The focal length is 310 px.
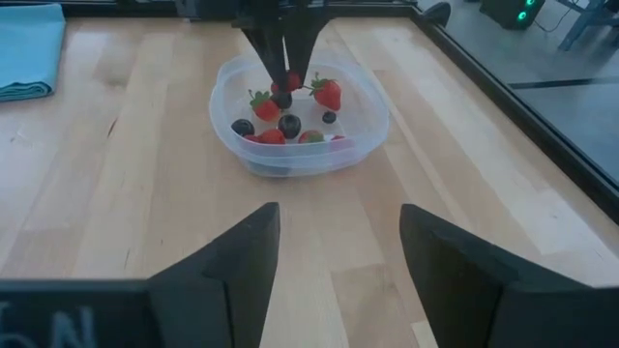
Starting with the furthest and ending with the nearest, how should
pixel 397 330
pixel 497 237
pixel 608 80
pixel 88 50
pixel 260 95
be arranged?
pixel 608 80
pixel 88 50
pixel 260 95
pixel 497 237
pixel 397 330

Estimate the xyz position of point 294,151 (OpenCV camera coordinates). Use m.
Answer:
(-0.012, -0.017, 0.269)

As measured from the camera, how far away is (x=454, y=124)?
39.3cm

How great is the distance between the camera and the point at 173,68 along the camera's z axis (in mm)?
421

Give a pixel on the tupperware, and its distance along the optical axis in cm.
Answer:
[372, 121], 33.5 cm

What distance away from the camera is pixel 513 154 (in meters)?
0.36

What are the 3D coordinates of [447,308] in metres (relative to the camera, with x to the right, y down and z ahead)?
(0.035, 0.034, 0.077)

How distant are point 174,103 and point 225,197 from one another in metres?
0.15

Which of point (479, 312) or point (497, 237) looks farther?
point (497, 237)

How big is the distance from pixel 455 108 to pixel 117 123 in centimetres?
41.4

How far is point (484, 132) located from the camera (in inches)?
15.21

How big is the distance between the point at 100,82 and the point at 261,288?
41.6 cm

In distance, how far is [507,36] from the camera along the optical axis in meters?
2.65

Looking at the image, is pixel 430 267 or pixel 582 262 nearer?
pixel 430 267

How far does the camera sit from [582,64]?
7.870ft

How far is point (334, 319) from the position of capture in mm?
230

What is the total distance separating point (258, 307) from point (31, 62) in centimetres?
47.4

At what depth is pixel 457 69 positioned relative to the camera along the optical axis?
492 millimetres
